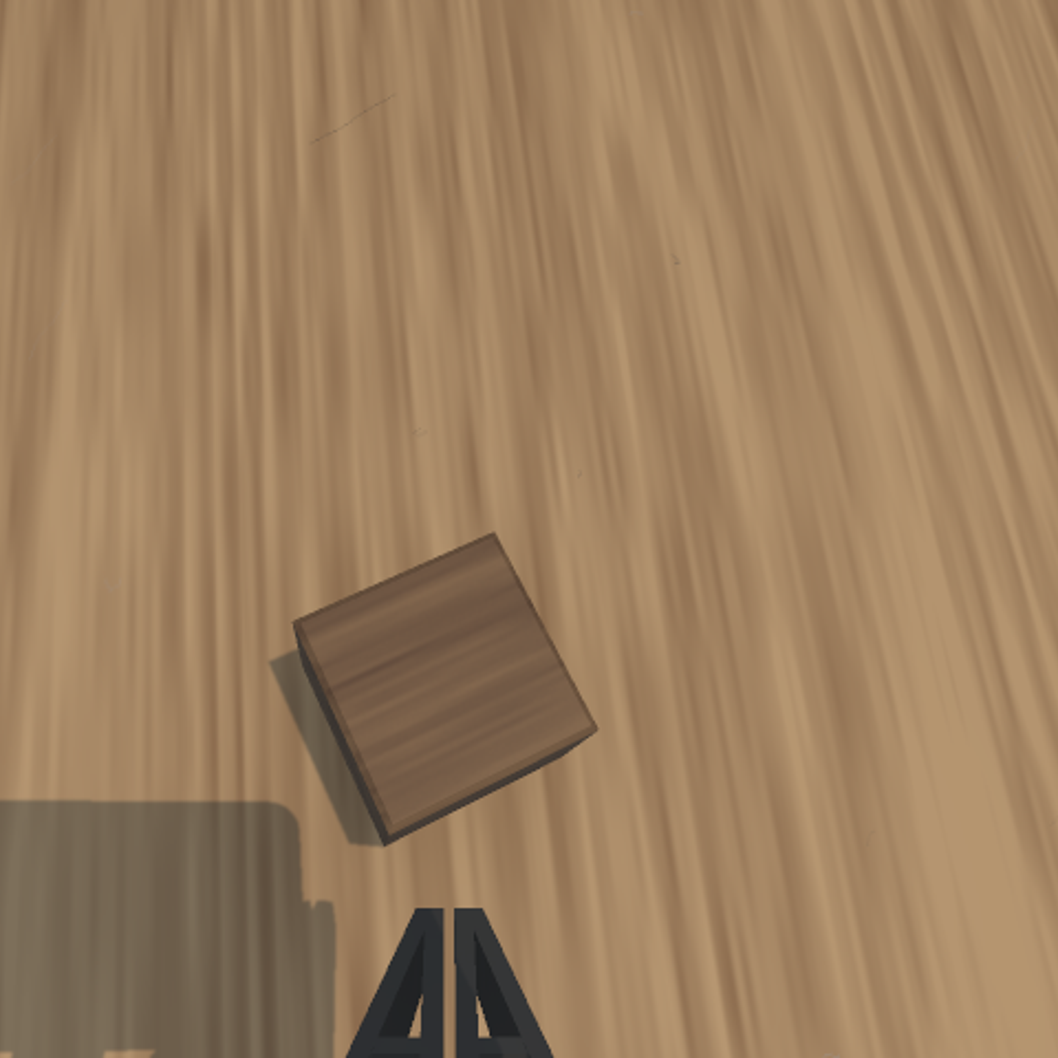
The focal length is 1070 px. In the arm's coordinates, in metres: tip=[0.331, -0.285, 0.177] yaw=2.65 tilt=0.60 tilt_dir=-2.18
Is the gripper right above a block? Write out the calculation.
Block: at (441, 686)
Spot straight below the gripper: (407, 919)
Gap right in the image ≈ 0.004 m
Gap up in the image ≈ 0.037 m
Image right, in the arm's axes = (cos(yaw), sin(yaw)) = (cos(2.65), sin(2.65)) = (-0.882, 0.472)
Image up, in the arm's axes = (-sin(yaw), cos(yaw)) = (-0.472, -0.882)
Move = gap right × image right + gap up × image up = 0.004 × (-0.882, 0.472) + 0.037 × (-0.472, -0.882) = (-0.021, -0.031) m
Goal = tip + move = (0.331, -0.285) + (-0.021, -0.031) = (0.310, -0.316) m
Distance to move = √((-0.021)² + (-0.031)²) = 0.037 m
Lined up (within 0.02 m)? 0.037 ≥ 0.02, so no
